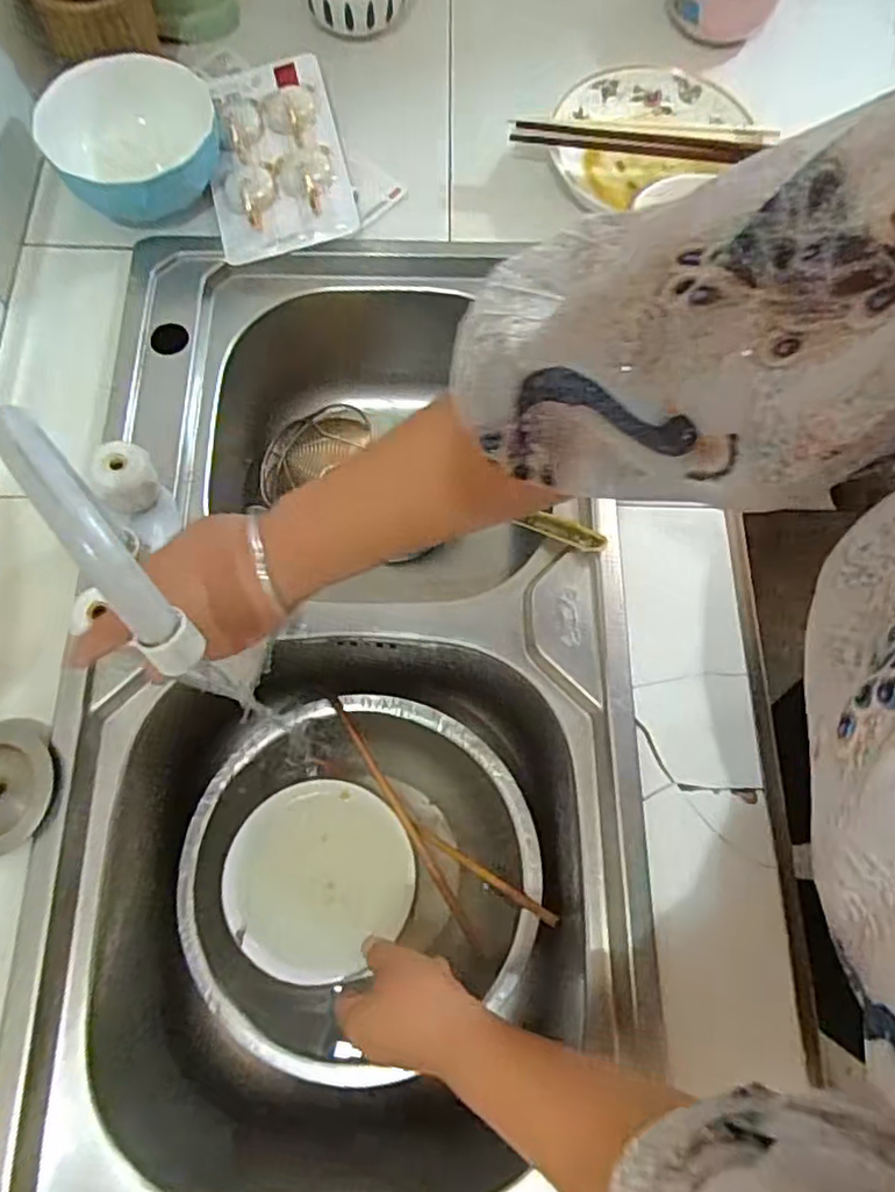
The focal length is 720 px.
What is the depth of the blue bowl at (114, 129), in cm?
61.1
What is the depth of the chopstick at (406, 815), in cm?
58.8
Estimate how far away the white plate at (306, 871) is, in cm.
57.5
